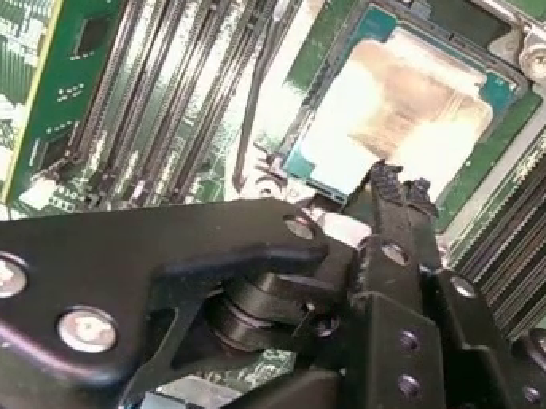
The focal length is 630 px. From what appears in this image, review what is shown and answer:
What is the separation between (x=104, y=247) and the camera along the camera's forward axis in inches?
3.38

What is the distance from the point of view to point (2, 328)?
6.6 cm

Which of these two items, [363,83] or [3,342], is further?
[363,83]

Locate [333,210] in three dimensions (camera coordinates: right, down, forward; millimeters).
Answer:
(19, 2, 192)

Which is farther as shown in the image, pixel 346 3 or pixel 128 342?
pixel 346 3

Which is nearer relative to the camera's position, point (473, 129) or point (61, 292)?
point (61, 292)

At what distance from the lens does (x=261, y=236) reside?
106mm

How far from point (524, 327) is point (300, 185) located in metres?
0.094

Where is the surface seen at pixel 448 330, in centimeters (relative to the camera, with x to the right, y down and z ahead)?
(3.1, 2.2, 10.8)

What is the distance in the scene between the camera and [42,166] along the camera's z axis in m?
0.175

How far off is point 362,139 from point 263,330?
0.082m

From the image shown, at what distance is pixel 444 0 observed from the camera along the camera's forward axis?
0.525ft

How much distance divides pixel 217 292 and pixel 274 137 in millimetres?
83

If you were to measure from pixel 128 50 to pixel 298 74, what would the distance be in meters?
0.045

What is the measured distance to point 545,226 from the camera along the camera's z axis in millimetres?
189

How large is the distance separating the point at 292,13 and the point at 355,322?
0.327 feet

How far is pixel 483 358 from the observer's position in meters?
0.096

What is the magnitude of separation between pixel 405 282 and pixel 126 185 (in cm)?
10.7

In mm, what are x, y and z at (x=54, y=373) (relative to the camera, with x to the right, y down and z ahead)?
(-22, 17, 65)

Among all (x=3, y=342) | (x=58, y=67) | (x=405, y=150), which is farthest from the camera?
(x=405, y=150)

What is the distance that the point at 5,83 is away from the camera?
0.187 m

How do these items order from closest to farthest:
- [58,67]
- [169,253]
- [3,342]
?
1. [3,342]
2. [169,253]
3. [58,67]

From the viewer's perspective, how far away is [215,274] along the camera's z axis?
0.319 feet
